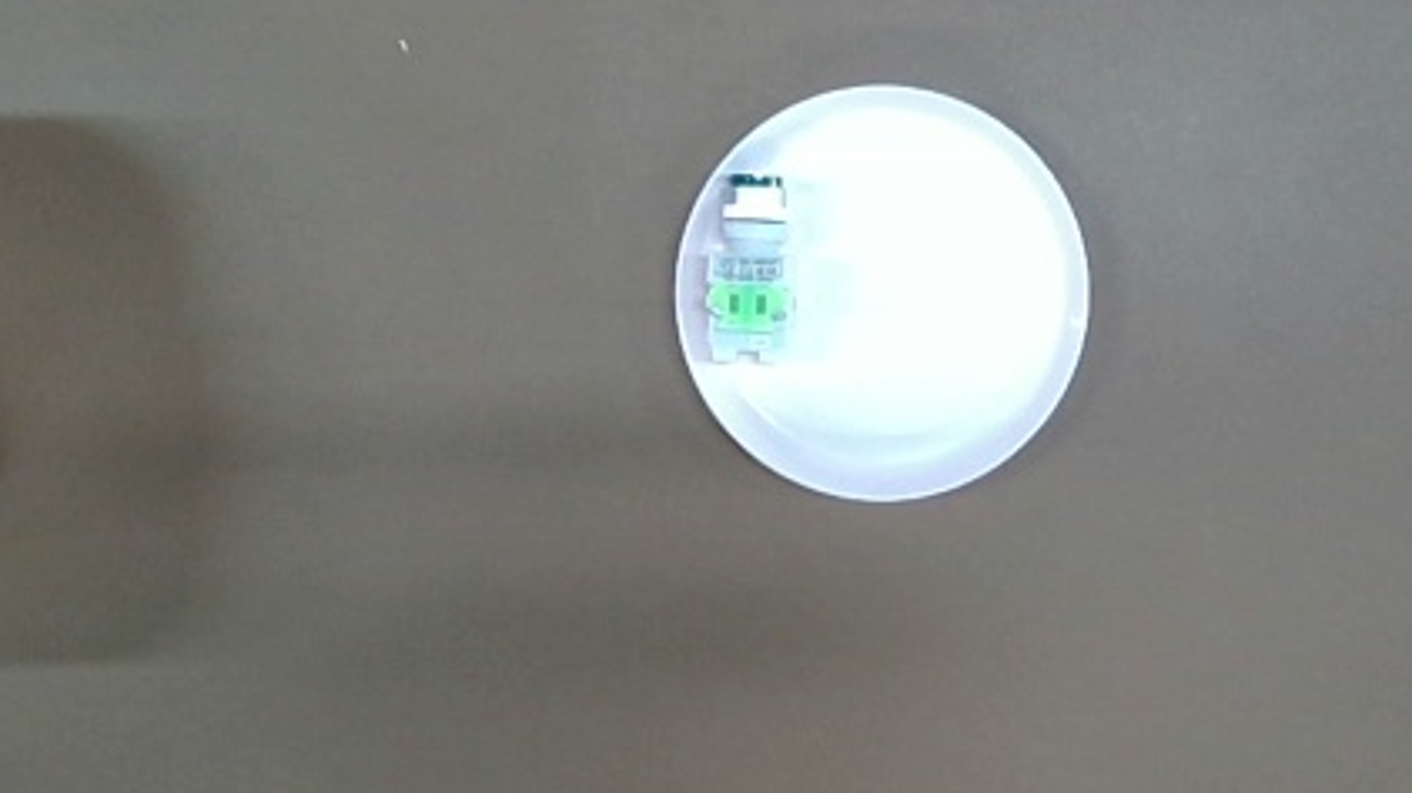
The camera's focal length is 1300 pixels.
Please report the distance between the lens and the white plate at (x=935, y=259). I need it in cm.
Answer: 58.9 cm.
I'm curious how wide the white plate at (x=935, y=259) is. I need it in cm.
Answer: 18.3 cm.
